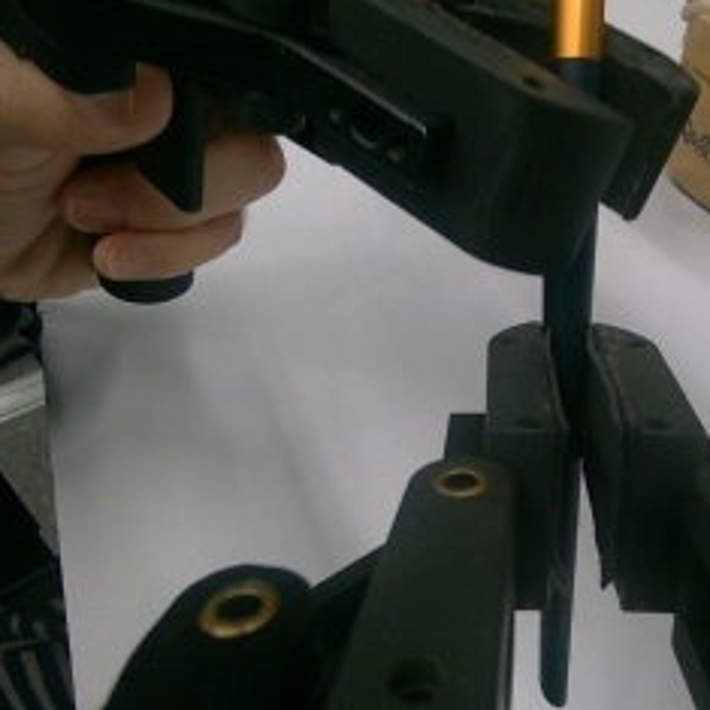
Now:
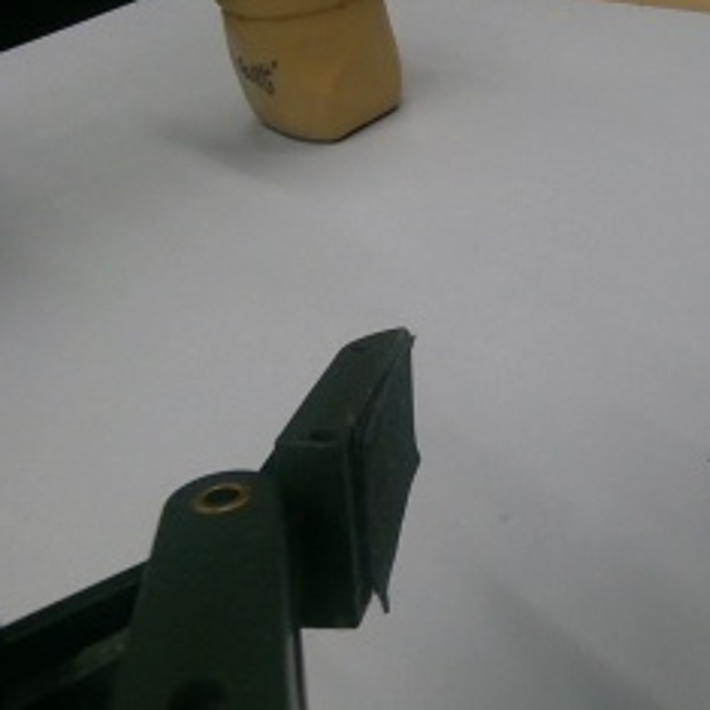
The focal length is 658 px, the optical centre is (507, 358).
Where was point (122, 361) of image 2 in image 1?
hidden
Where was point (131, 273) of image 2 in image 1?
hidden
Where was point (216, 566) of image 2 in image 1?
on the gripper
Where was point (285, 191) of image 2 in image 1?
[709, 289]
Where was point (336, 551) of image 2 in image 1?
on the gripper
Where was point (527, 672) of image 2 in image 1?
out of view
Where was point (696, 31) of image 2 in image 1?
out of view
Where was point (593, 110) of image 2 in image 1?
out of view
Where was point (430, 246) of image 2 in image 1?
out of view
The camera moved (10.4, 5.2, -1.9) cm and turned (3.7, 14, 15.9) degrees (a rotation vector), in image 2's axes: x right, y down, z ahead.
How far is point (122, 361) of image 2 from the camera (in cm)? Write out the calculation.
In image 1: hidden, so can't triangulate
Depth ≈ 22.0 cm
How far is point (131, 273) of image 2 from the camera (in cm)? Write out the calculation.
In image 1: hidden, so can't triangulate
Depth ≈ 25.7 cm
